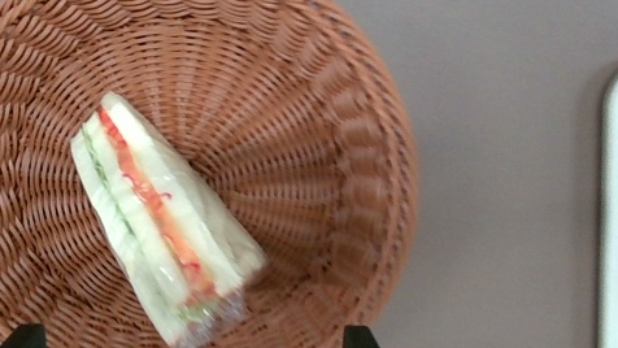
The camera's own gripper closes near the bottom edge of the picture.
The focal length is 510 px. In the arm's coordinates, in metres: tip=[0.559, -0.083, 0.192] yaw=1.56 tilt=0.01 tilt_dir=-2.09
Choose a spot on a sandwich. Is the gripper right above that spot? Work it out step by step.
Sandwich: pixel (162, 223)
Spot straight below the gripper: (210, 256)
Error right in the image ≈ -0.025 m
Error up in the image ≈ 0.012 m
Image right, in the arm's axes = (cos(yaw), sin(yaw)) = (cos(1.56), sin(1.56)) = (0.011, 1.000)
Image up, in the arm's axes = (-sin(yaw), cos(yaw)) = (-1.000, 0.011)
Move = error right × image right + error up × image up = -0.025 × (0.011, 1.000) + 0.012 × (-1.000, 0.011) = (-0.012, -0.025) m
Goal = tip + move = (0.559, -0.083) + (-0.012, -0.025) = (0.547, -0.108) m
Distance to move = √((-0.012)² + (-0.025)²) = 0.028 m
Lined up (within 0.02 m)? 0.028 ≥ 0.02, so no
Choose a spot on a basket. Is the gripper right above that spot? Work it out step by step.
Basket: pixel (12, 101)
Spot straight below the gripper: (210, 256)
Error right in the image ≈ -0.131 m
Error up in the image ≈ 0.072 m
Image right, in the arm's axes = (cos(yaw), sin(yaw)) = (cos(1.56), sin(1.56)) = (0.011, 1.000)
Image up, in the arm's axes = (-sin(yaw), cos(yaw)) = (-1.000, 0.011)
Move = error right × image right + error up × image up = -0.131 × (0.011, 1.000) + 0.072 × (-1.000, 0.011) = (-0.073, -0.130) m
Goal = tip + move = (0.559, -0.083) + (-0.073, -0.130) = (0.486, -0.213) m
Distance to move = √((-0.073)² + (-0.130)²) = 0.149 m
Lined up (within 0.02 m)? 0.149 ≥ 0.02, so no
